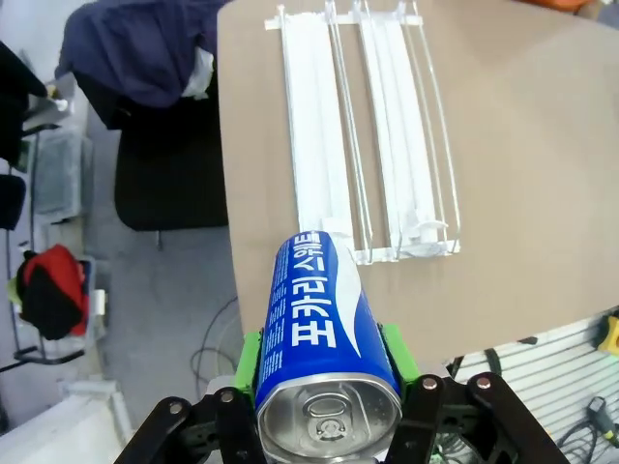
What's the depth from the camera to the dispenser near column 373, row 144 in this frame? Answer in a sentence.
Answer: The dispenser near column 373, row 144 sits 18 in from the camera.
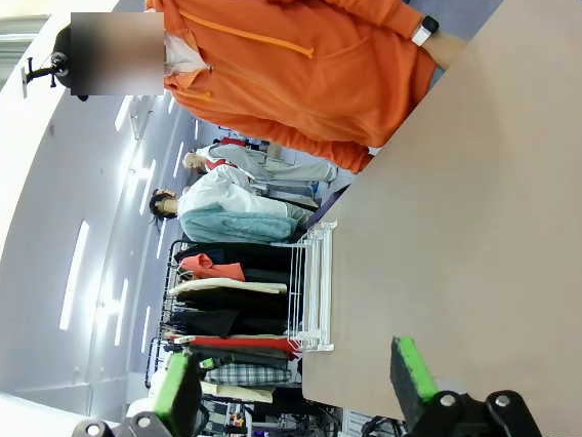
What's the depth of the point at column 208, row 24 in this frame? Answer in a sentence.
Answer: The point at column 208, row 24 sits 23 in from the camera.
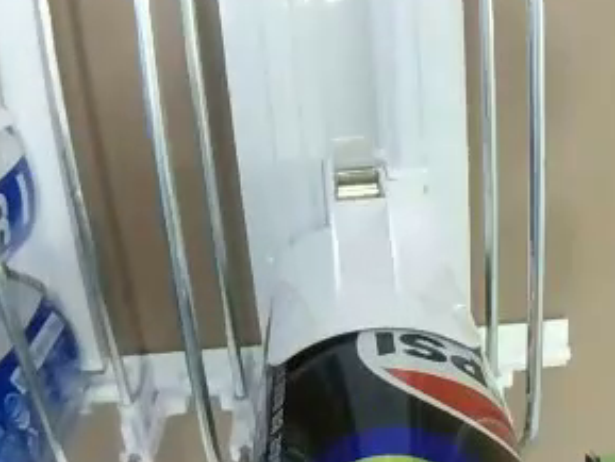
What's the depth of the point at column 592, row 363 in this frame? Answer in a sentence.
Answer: The point at column 592, row 363 sits 10 in from the camera.
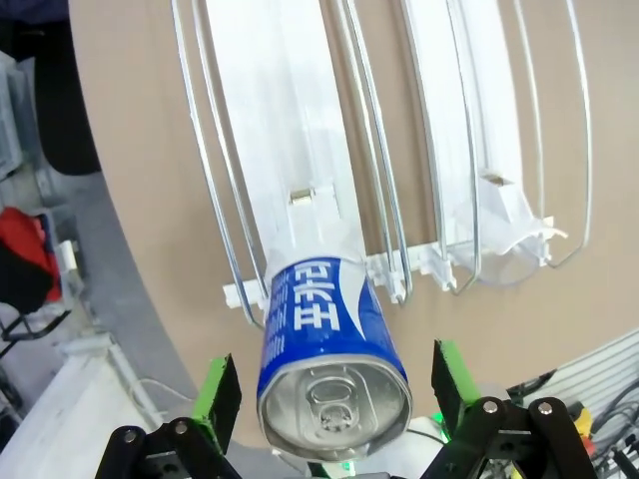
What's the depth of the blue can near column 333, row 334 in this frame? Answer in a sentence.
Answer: The blue can near column 333, row 334 sits 4 in from the camera.
